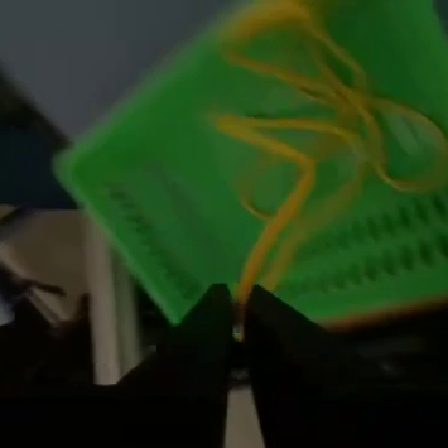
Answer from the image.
Prompt: Is the green basket near column 412, row 247 on the gripper's right or left side?
Response: right

Prompt: I need the approach-axis distance from the fingertips to the green basket near column 412, row 247. [cm] Round it. Leave out the unit.
Response: 5

